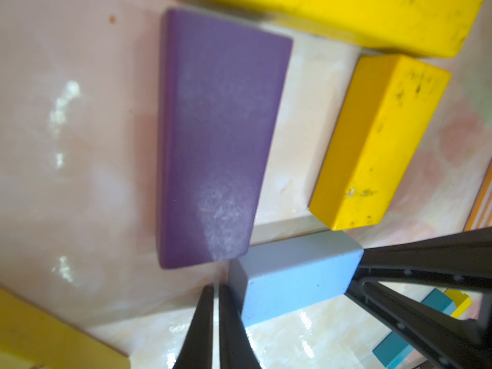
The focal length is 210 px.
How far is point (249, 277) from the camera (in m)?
0.077
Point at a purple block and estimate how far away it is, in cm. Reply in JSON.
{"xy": [224, 61], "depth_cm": 4.5}
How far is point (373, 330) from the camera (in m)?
0.197
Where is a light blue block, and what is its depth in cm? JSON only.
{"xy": [298, 271], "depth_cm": 8.5}
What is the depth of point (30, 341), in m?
0.061
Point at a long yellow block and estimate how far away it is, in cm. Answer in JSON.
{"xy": [396, 89], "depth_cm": 6.6}
